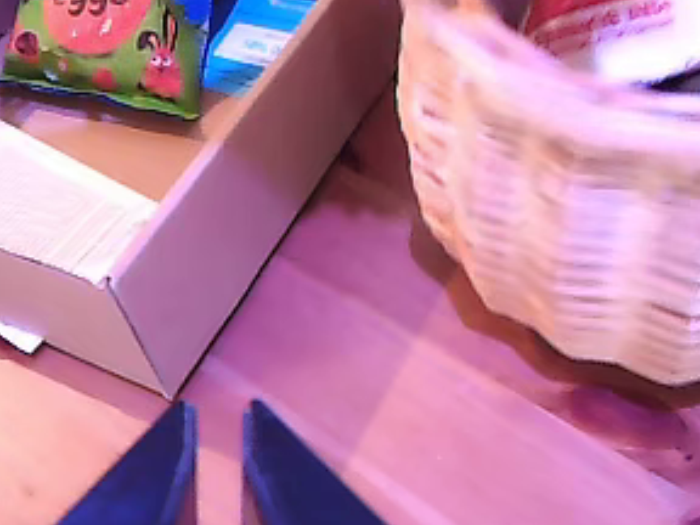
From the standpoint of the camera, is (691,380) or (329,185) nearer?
(691,380)

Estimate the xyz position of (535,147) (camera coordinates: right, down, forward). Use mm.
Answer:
(45, -29, 279)

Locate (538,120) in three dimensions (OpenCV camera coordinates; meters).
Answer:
(0.044, -0.034, 0.269)

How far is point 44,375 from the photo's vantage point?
0.390 metres

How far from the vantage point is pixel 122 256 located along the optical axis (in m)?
0.312

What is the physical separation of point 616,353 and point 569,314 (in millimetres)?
19

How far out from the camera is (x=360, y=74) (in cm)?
42.1

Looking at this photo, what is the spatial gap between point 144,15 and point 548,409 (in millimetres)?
226

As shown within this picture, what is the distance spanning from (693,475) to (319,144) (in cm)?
16.7

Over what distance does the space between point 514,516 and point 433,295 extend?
8.2 centimetres

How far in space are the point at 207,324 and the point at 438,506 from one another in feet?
0.319

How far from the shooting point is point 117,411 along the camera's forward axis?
1.232 feet

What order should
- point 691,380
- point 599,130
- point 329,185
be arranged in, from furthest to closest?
point 329,185, point 691,380, point 599,130

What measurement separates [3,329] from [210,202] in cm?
10.7

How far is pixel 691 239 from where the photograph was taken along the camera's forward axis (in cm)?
28.0

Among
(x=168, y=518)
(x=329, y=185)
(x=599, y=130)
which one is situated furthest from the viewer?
(x=329, y=185)

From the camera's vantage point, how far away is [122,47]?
44.7 cm

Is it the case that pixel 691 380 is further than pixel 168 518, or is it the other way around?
pixel 691 380

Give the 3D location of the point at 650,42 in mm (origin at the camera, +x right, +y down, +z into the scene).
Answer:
(74, -55, 284)

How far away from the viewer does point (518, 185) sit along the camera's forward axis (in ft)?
0.971

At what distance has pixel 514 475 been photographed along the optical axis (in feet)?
1.123

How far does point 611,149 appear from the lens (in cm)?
26.3

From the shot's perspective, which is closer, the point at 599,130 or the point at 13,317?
the point at 599,130
